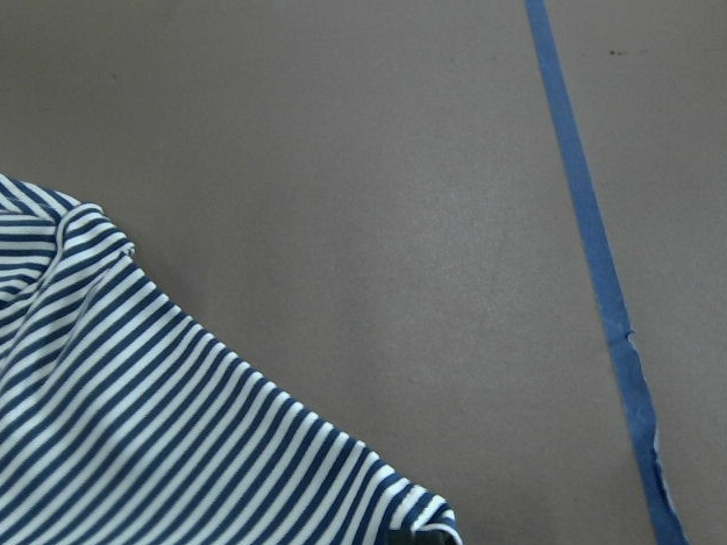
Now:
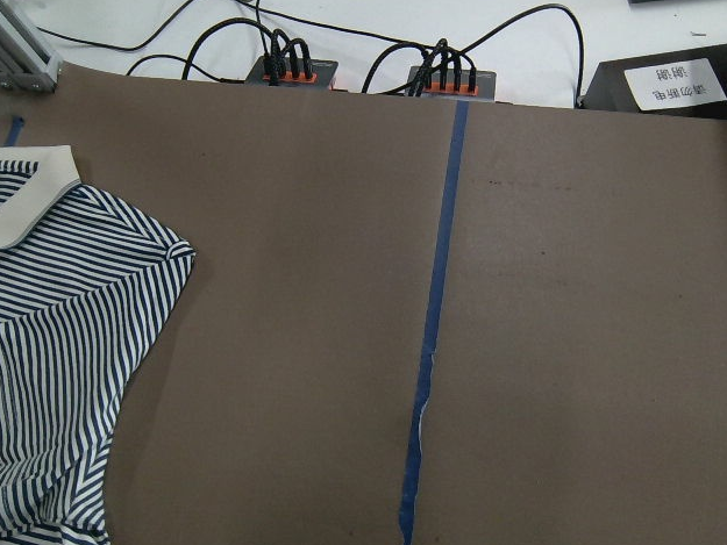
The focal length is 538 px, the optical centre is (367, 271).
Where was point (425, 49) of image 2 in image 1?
out of view
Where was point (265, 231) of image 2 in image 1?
[247, 173]
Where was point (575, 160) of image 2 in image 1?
[723, 11]
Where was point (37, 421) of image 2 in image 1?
out of view
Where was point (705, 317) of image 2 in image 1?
out of view
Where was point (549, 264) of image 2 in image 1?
out of view
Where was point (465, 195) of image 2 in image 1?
[579, 74]
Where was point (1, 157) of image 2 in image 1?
out of view
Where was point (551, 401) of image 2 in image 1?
out of view
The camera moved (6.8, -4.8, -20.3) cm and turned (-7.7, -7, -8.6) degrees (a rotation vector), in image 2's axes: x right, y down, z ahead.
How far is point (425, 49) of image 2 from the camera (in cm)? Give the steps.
In image 1: out of view, so can't triangulate
Depth by eye ≈ 53.5 cm
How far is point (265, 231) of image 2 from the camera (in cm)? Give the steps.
In image 1: (247, 173)
Lens distortion: small
With the camera's turn undone = (247, 173) rotated by (7.7, 7, 8.6) degrees = (333, 86)
Parallax in y = 86 − 231 = -145 px
Pixels from centre = 86 − 271 = -185 px
Depth = (focal length × move down − pixels from centre × move ahead) / parallax = (538 × (-4.8) − (-185) × (-20.3)) / (-145) = (-2582.4 − 3755.5) / (-145) = -6337.9 / (-145) = 43.7 cm
